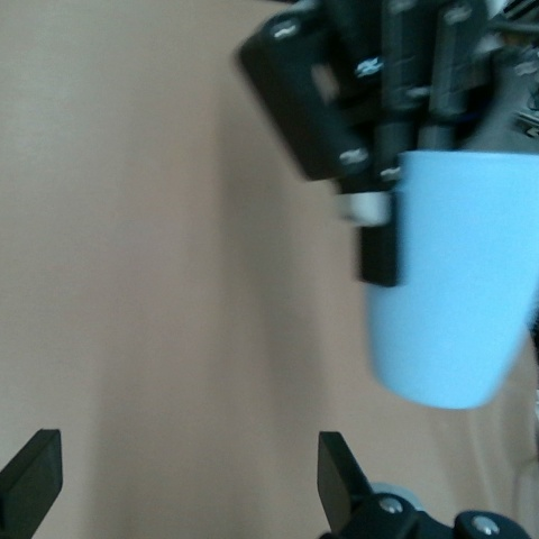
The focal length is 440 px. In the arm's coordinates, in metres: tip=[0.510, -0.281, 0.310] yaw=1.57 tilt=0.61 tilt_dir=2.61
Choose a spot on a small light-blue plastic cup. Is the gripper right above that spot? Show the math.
Small light-blue plastic cup: pixel (483, 213)
Going straight down, the gripper lands at: (105, 461)
Error right in the image ~ 0.089 m
Error up in the image ~ 0.073 m
Image right, in the arm's axes = (cos(yaw), sin(yaw)) = (cos(1.57), sin(1.57)) = (0.001, 1.000)
Image up, in the arm's axes = (-sin(yaw), cos(yaw)) = (-1.000, 0.001)
Move = error right * image right + error up * image up = 0.089 * (0.001, 1.000) + 0.073 * (-1.000, 0.001) = (-0.073, 0.089) m
Goal = tip + move = (0.510, -0.281) + (-0.073, 0.089) = (0.437, -0.192) m
Length of the move = sqrt((-0.073)**2 + 0.089**2) = 0.115 m
Lined up (within 0.02 m)? 0.115 >= 0.02, so no
